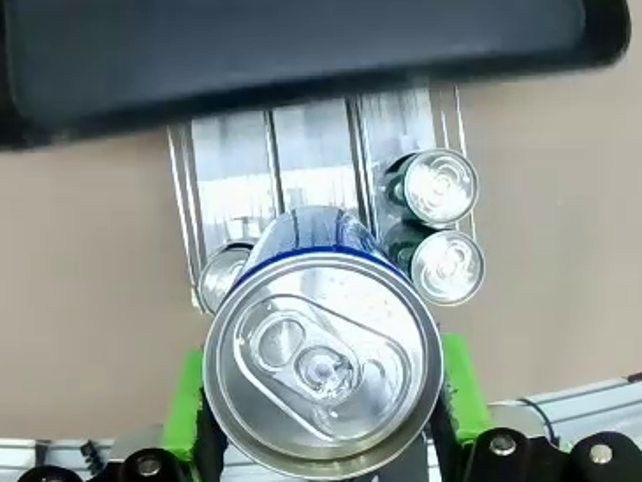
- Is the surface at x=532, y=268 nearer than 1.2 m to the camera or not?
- Yes
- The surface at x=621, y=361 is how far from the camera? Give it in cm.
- 59 cm
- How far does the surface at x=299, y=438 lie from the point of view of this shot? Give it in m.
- 0.14 m
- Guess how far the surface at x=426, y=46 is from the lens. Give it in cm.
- 44 cm
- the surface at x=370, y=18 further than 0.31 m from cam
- Yes
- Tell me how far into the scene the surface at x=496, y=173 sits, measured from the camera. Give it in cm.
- 56 cm
